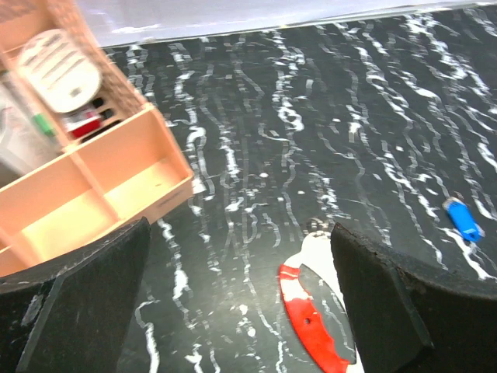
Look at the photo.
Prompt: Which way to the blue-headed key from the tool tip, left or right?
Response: Right!

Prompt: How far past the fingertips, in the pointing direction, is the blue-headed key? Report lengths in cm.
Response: I'd say 13.4 cm.

